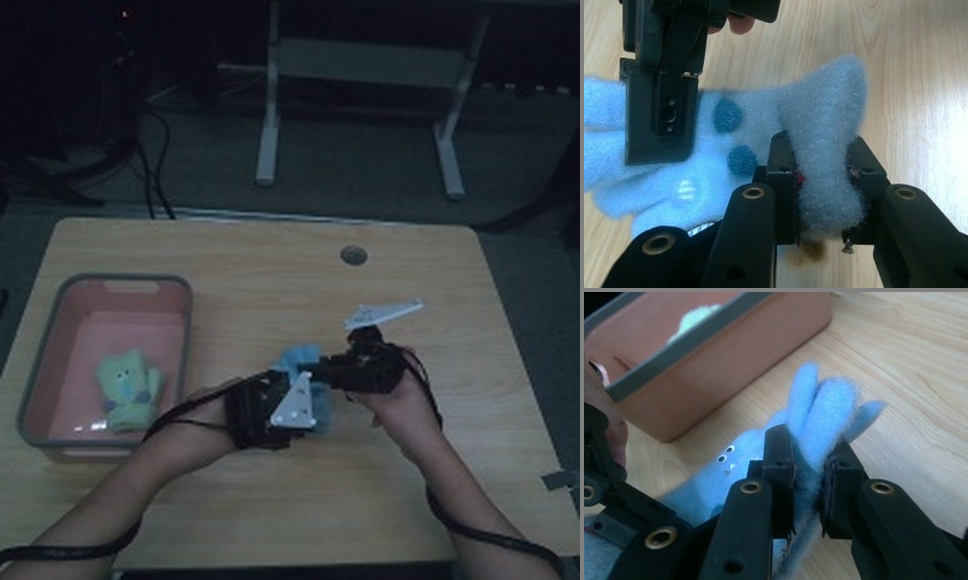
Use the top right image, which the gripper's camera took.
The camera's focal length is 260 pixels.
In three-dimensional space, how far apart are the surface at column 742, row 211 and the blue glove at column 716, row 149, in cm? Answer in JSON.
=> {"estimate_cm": 4.4}
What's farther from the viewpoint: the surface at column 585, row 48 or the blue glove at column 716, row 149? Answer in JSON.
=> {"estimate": "surface at column 585, row 48"}
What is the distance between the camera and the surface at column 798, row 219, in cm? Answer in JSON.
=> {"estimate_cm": 7.8}
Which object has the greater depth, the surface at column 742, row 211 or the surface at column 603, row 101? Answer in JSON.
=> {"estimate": "surface at column 603, row 101"}
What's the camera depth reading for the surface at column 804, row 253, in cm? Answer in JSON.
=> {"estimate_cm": 16.9}
